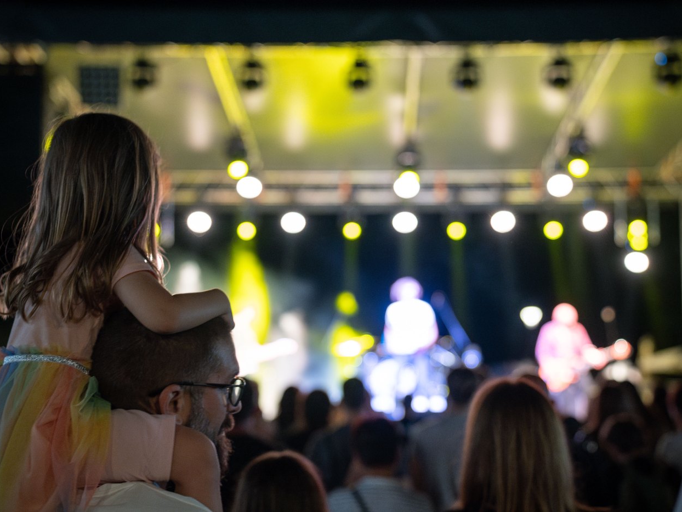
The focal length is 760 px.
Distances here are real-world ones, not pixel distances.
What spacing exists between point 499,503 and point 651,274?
425 inches

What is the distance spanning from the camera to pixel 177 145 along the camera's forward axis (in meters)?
9.42

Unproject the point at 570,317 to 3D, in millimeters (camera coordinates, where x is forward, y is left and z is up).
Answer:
(11948, -3643, -973)

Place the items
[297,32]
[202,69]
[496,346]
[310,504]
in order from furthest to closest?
[496,346], [202,69], [297,32], [310,504]

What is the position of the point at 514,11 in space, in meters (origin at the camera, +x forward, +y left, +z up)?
(3.17, -0.73, 1.03)

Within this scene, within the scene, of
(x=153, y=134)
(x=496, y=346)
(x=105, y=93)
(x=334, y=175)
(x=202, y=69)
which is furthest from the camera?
(x=496, y=346)

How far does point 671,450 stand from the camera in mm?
4558

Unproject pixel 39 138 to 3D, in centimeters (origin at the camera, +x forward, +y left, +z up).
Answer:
(489, 194, 76)

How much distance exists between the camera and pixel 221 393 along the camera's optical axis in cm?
133

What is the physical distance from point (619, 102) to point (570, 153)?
731 millimetres

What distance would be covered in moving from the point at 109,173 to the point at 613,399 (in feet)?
13.2

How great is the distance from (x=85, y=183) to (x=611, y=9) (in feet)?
8.27

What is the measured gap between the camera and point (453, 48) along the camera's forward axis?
646cm

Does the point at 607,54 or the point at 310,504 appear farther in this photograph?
the point at 607,54

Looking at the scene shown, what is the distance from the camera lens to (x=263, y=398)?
12229mm

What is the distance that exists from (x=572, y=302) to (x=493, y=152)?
3893mm

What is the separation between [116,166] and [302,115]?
23.0 feet

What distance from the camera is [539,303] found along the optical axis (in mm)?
12544

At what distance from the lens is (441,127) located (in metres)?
8.67

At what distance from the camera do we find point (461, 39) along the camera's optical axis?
327 cm

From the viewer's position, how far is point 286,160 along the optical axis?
10.1 metres

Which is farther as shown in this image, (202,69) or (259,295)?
(259,295)
